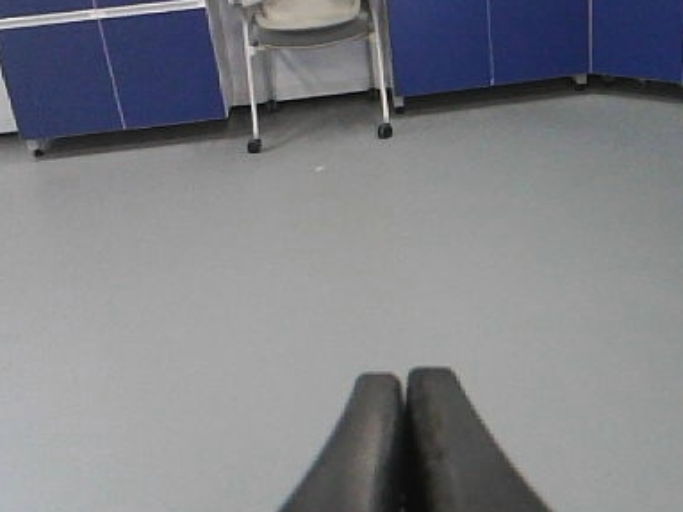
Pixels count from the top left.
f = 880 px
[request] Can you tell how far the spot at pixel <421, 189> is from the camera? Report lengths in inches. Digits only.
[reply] 106.3
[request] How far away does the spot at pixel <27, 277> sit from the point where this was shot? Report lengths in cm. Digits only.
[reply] 251.4
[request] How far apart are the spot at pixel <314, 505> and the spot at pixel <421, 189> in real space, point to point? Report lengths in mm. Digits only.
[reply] 2635
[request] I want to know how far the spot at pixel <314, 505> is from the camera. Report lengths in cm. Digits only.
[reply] 8.6
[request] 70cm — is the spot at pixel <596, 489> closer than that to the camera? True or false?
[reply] False.
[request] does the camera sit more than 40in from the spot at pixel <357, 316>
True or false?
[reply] True.
